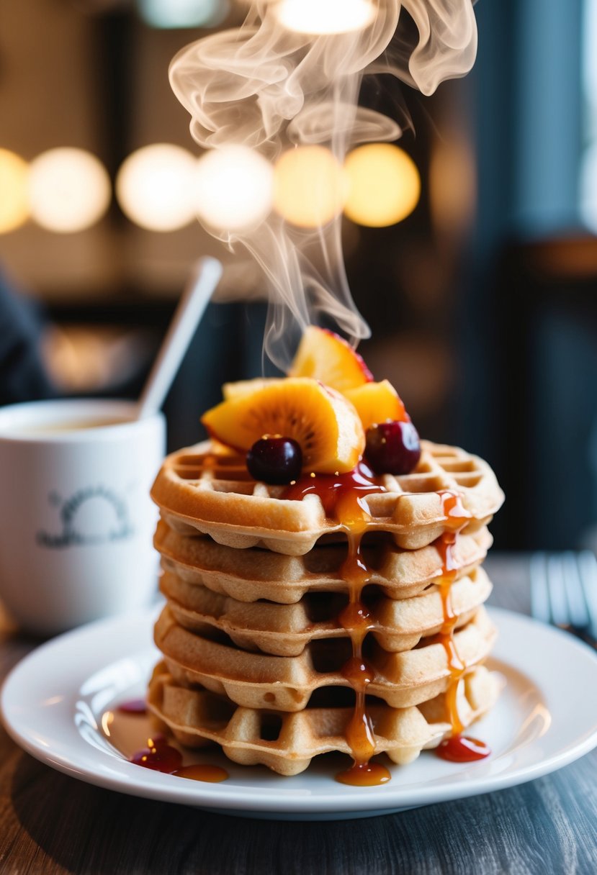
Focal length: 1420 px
From the image, the width of the dark cherry near [392, 448] is estimated at 22 millimetres.
The width across the stack of waffles works out to 123 millimetres.
Based on the photo, the length of the top waffle near [301, 522] is estimated at 126 millimetres.
Of the dark cherry near [392, 448] and the metal spoon in mug, the camera is farther from the metal spoon in mug.
At its longest, the golden brown waffle near [308, 724] measures roughly 119 millimetres.
